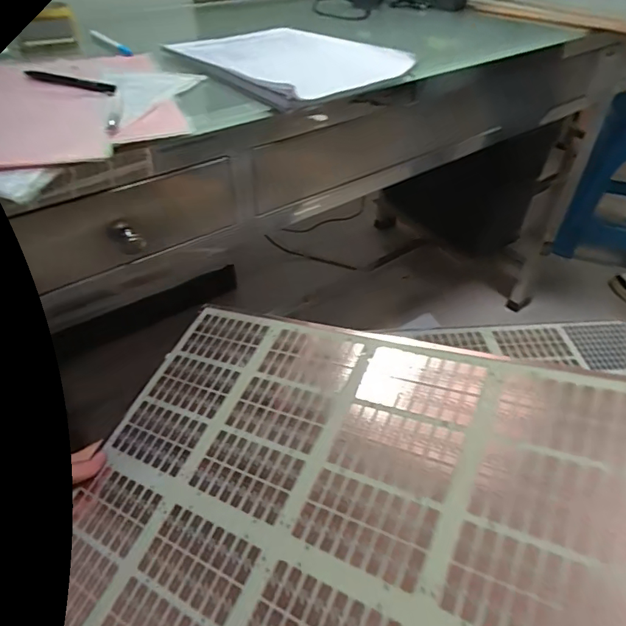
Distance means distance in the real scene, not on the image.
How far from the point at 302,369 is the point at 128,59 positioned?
473 mm

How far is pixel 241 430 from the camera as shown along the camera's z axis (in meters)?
0.420

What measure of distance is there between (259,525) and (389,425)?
12.4cm

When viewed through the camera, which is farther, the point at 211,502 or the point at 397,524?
the point at 211,502

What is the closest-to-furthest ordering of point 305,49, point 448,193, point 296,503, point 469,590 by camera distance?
1. point 469,590
2. point 296,503
3. point 305,49
4. point 448,193

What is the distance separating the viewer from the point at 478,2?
96.2cm

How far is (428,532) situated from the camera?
0.312m

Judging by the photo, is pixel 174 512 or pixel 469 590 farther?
pixel 174 512

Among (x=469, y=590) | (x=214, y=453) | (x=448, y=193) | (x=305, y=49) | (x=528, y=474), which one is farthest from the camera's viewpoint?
(x=448, y=193)

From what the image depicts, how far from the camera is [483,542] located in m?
0.296

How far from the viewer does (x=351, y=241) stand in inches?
65.98

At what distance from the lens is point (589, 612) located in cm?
25.4

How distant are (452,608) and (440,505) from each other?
0.061 m

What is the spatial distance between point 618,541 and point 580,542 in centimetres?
2.0

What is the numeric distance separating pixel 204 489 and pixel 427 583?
0.191 m

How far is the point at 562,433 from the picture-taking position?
1.042 feet

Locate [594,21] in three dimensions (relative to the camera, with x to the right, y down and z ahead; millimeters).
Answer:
(505, -523, 849)

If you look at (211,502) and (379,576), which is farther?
(211,502)

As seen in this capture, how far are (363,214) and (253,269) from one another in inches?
17.94

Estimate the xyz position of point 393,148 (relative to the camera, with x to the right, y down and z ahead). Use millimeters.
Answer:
(128, -263, 757)

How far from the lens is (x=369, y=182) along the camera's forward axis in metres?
0.680

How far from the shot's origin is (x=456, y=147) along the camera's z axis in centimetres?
79.3

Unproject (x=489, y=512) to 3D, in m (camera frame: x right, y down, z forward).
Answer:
(0.114, 0.129, 0.306)
